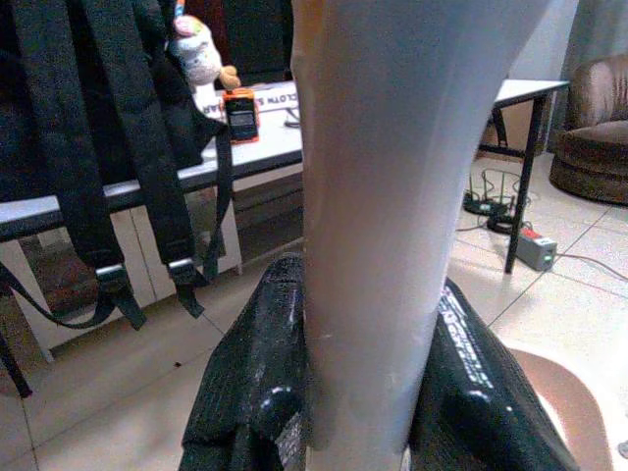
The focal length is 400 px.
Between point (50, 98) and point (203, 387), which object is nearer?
point (203, 387)

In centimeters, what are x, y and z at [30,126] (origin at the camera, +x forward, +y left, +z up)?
(41.5, 29.7, 11.4)

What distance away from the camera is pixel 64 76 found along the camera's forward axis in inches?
14.12

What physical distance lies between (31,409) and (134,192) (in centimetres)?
83.0

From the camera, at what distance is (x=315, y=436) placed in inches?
2.84

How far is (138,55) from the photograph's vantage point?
0.38m

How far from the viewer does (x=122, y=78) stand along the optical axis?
0.38 m

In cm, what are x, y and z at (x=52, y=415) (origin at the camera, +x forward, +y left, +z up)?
(94.9, 62.8, -42.7)

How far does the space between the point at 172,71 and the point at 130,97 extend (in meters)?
0.12

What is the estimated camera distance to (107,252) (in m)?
0.41

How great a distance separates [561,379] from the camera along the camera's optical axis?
505 millimetres

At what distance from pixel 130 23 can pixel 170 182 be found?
152mm

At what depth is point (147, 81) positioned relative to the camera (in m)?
0.39

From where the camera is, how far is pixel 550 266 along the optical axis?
1.36 meters

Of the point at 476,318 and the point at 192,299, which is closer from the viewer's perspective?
the point at 476,318

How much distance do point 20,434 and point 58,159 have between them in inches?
34.36

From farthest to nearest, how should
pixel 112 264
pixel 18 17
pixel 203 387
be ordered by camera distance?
pixel 112 264, pixel 18 17, pixel 203 387

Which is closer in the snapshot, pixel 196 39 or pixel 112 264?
pixel 112 264

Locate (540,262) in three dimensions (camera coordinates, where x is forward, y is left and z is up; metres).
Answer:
(1.342, -0.752, -0.090)

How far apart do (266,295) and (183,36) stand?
1.829ft

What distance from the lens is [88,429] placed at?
911 millimetres

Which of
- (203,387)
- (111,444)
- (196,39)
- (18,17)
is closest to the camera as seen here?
(203,387)
